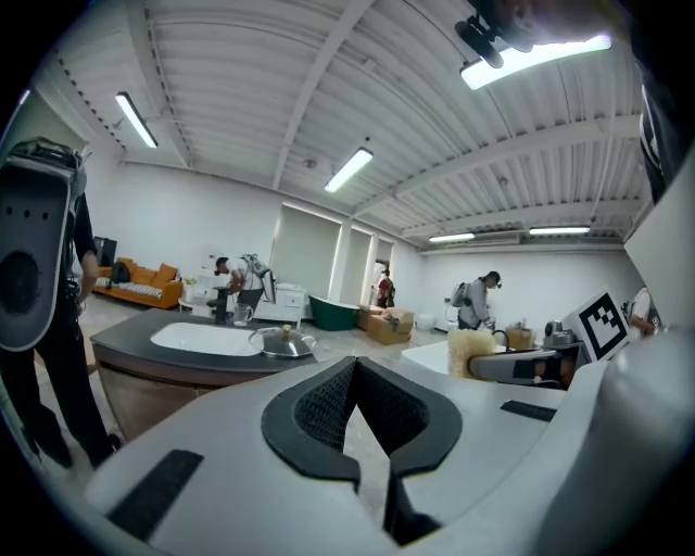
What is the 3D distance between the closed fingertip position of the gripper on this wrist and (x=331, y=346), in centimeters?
262.7

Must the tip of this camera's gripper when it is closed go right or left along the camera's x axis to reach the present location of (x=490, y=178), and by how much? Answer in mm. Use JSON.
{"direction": "right", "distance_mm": 2034}

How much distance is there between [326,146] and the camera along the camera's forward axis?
194.4 cm

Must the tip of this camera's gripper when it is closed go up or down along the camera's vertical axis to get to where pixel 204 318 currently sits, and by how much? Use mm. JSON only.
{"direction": "down", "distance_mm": 158}

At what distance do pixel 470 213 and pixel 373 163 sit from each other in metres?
2.350

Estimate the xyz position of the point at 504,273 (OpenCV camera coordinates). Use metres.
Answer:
(3.939, -0.107, 3.395)

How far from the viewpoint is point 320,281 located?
3.935 metres

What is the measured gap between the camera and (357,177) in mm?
2645

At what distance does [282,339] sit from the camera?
65.8 centimetres

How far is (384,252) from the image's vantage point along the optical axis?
16.184 ft

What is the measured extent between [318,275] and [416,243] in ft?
11.040

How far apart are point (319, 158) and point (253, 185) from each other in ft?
5.721

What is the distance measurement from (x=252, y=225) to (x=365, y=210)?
2.427 metres

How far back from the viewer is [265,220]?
3.116 m

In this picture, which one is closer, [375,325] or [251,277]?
[251,277]

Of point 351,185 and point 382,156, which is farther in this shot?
point 351,185

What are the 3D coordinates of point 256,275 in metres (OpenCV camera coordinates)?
(-1.223, -0.025, 1.915)

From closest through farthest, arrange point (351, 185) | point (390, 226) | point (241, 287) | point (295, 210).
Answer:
1. point (241, 287)
2. point (351, 185)
3. point (295, 210)
4. point (390, 226)

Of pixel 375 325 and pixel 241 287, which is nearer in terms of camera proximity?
pixel 241 287

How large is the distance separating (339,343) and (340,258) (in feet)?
7.013

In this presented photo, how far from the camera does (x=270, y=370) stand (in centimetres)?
43.3

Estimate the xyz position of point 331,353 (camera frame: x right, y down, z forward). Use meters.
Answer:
(-0.313, 1.120, 2.271)

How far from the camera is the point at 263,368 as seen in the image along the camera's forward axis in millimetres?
431

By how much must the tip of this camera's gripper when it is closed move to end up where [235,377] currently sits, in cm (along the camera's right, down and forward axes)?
(-34.5, 23.4, 25.8)

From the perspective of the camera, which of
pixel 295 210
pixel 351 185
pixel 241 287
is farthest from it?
pixel 295 210

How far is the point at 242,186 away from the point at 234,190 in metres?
0.202

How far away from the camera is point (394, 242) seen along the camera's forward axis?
4.983 m
